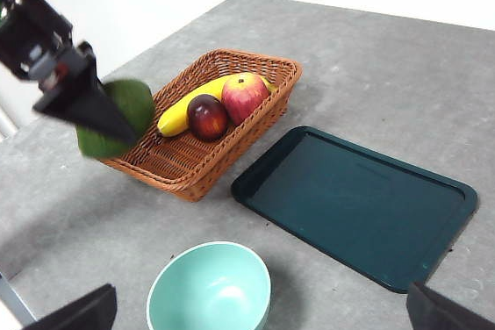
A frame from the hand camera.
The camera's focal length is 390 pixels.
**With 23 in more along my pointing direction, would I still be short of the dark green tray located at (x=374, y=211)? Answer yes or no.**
No.

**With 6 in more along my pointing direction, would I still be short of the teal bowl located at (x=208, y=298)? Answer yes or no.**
Yes.

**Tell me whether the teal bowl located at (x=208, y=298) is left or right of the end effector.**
For the teal bowl located at (x=208, y=298), it's left.

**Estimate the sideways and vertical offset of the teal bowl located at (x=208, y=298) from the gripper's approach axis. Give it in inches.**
In the end effector's frame, pointing the fingers straight at the teal bowl located at (x=208, y=298) calls for a shift of 2.3 in left and 7.1 in down.

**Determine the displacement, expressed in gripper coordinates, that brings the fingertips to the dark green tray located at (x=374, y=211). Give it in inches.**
Move the gripper 5.2 in right, 4.2 in down and 12.7 in forward.

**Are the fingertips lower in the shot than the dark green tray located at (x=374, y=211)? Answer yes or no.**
Yes.

